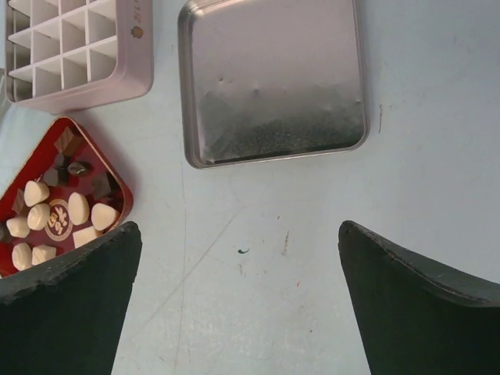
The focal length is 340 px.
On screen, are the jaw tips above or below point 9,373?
Above.
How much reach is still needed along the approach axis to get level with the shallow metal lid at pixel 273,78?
0.216 metres.
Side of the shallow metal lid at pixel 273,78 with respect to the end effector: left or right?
Right.
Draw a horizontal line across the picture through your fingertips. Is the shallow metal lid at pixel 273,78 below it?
No.
